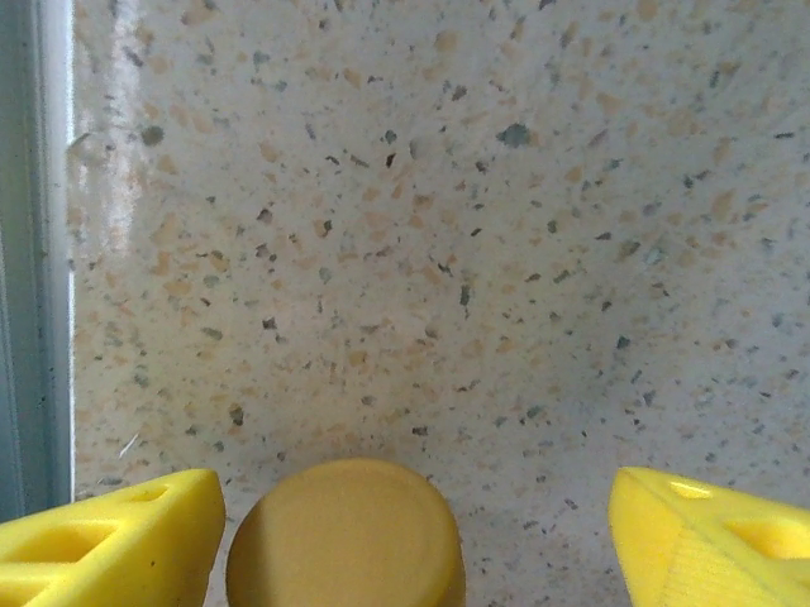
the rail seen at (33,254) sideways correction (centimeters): 6.1 left
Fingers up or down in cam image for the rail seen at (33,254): up
